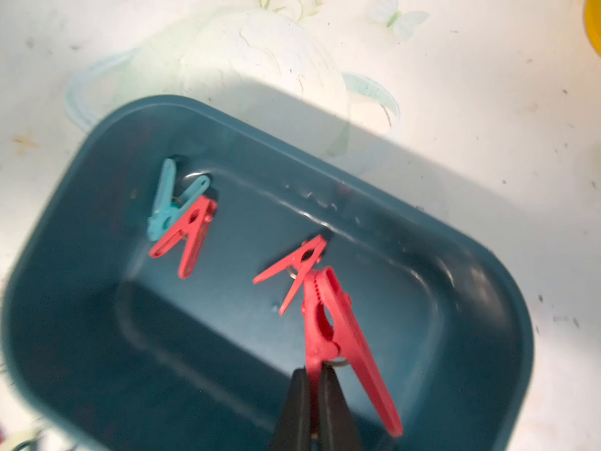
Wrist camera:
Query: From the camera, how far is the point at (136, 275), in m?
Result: Measured from the camera, the point at (136, 275) is 0.198 meters away.
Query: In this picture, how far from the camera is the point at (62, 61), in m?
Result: Along the camera's viewing axis, the point at (62, 61) is 0.239 meters out.
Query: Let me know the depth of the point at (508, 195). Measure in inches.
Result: From the lens, the point at (508, 195) is about 7.3 inches away.
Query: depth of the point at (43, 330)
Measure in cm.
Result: Measured from the camera, the point at (43, 330) is 14.6 centimeters away.
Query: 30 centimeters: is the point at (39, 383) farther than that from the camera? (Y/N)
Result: N.
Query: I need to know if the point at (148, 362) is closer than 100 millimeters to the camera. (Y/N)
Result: N.
